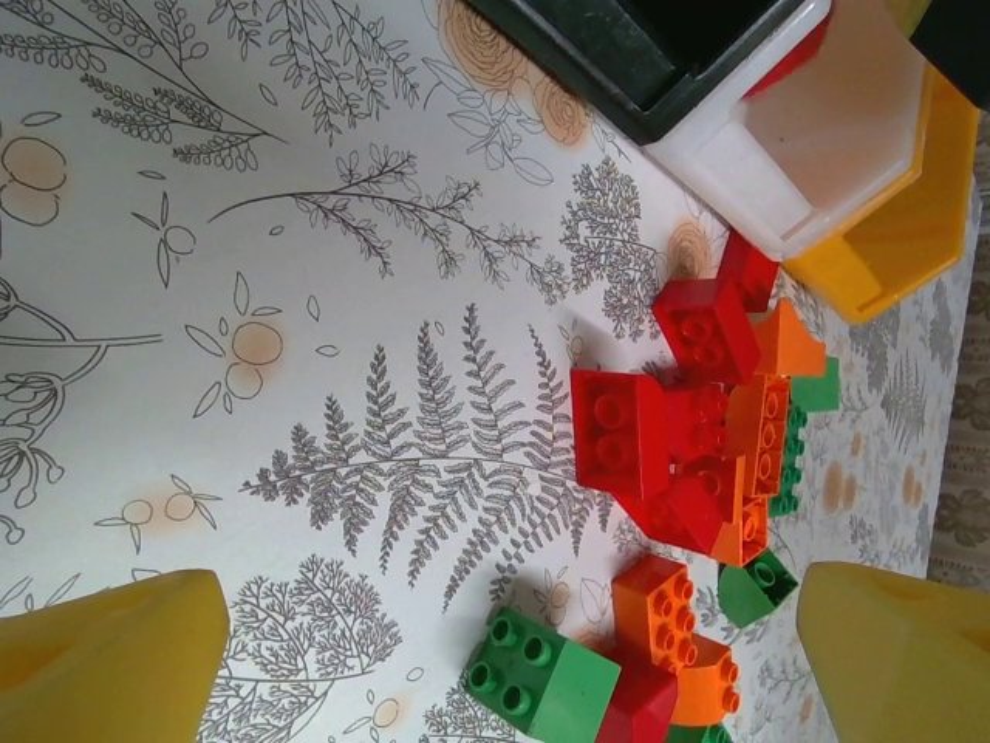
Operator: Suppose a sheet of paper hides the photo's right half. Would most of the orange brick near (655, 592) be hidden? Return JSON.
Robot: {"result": "yes"}
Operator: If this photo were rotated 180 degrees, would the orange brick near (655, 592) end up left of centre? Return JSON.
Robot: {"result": "yes"}
